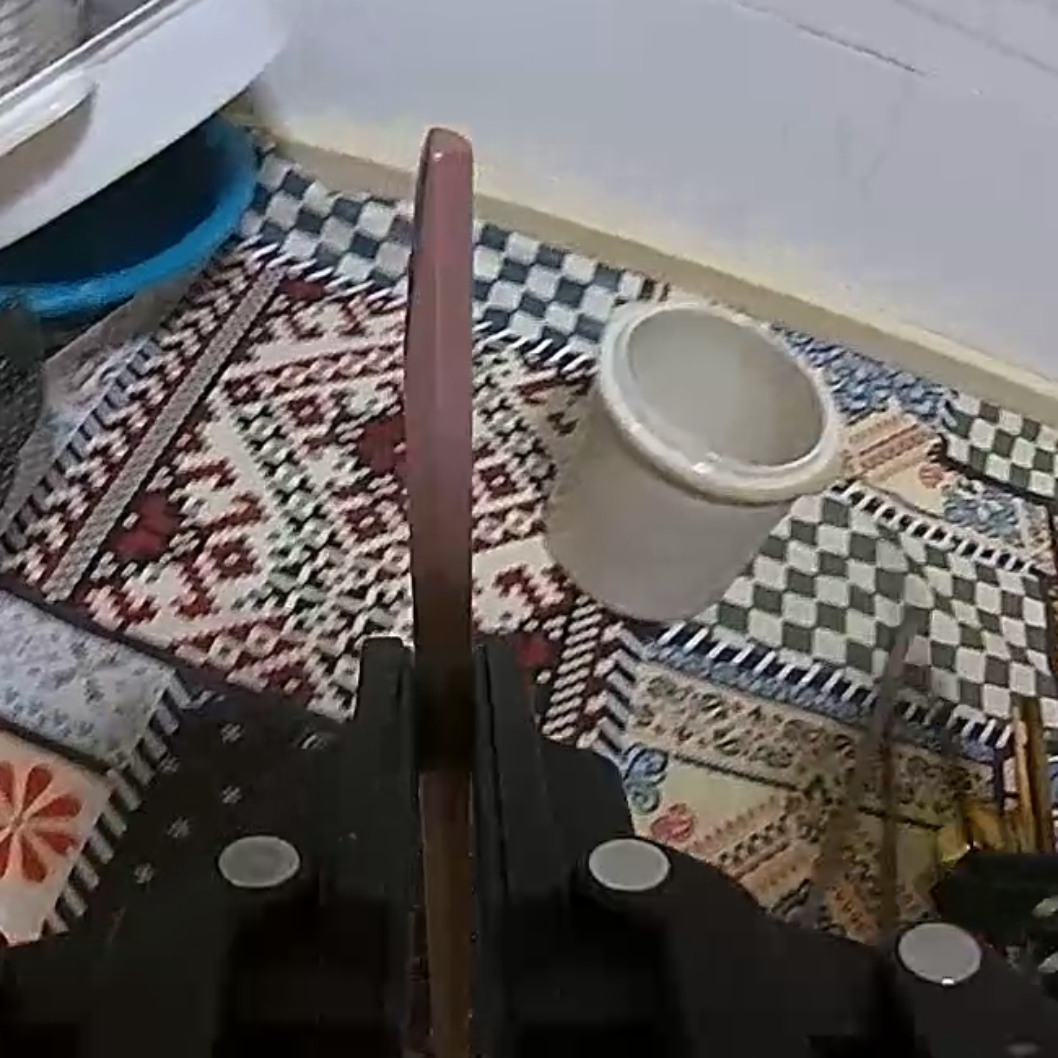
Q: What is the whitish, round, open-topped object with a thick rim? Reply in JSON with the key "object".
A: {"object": "cup"}
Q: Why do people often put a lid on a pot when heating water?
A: A lid traps heat, so the water boils sooner.
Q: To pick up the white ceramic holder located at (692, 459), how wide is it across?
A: roughly 8.0 cm
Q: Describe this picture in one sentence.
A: A black gripper holds a long, thin reddish-brown object over a colourful patterned surface, with a whitish cup and a blue-rimmed container nearby.
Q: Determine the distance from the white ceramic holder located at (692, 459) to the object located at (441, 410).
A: roughly 22.3 cm
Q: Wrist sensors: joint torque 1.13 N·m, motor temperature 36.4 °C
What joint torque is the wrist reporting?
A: 1.13 N·m
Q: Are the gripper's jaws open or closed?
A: Closed on an object
